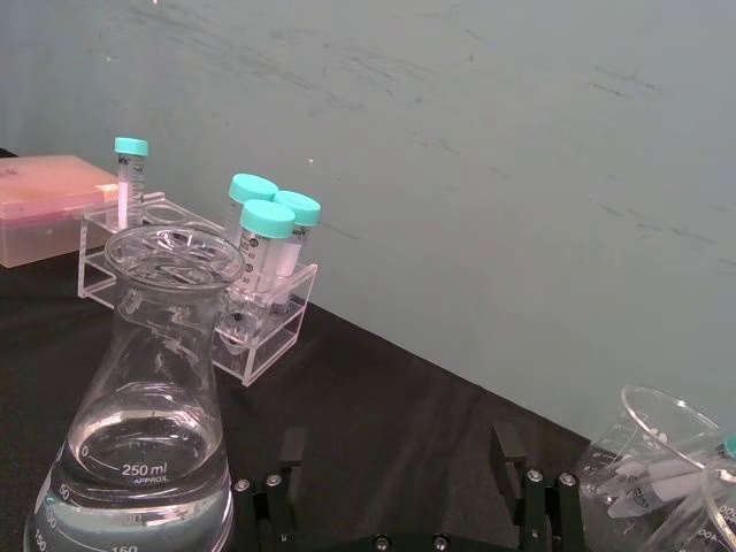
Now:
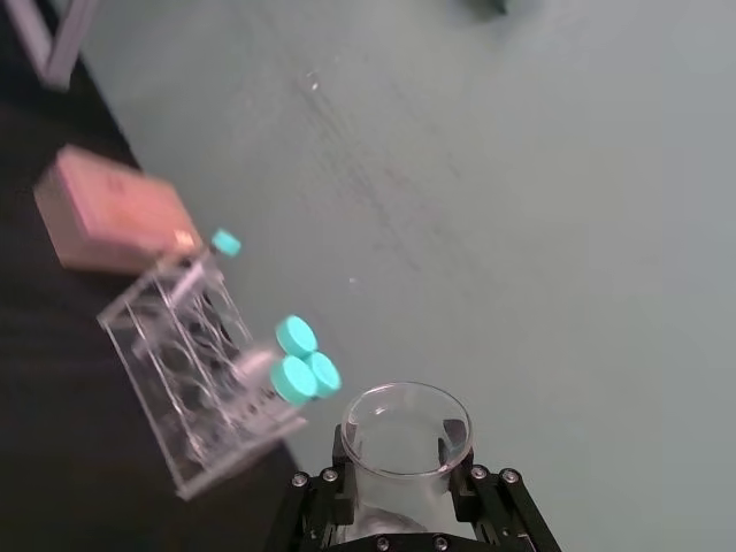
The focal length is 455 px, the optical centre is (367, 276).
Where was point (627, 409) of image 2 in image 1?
[574, 207]
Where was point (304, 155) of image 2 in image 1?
[186, 47]
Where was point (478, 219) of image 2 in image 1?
[388, 58]
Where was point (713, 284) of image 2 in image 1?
[629, 53]
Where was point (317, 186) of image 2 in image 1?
[212, 78]
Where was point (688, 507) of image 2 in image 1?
[644, 278]
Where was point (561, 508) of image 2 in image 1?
[536, 322]
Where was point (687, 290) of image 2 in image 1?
[605, 67]
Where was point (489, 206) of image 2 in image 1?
[395, 41]
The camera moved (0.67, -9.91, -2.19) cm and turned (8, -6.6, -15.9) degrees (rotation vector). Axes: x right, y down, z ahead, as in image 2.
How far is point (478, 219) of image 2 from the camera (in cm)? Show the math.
Same point in image 1: (388, 58)
Lens distortion: small
Without the rotation = (388, 58) rotated by (-8, 6.6, 15.9) degrees = (487, 148)
Disparity in y = 148 - 219 = -71 px
Pixels from centre = 148 - 276 = -128 px
Depth = (focal length · move down - pixels from centre · move ahead) / disparity = (455 · (-9.91) - (-128) · (-2.19)) / (-71) = (-4509.05 - 280.32) / (-71) = -4789.37 / (-71) = 67.5 cm
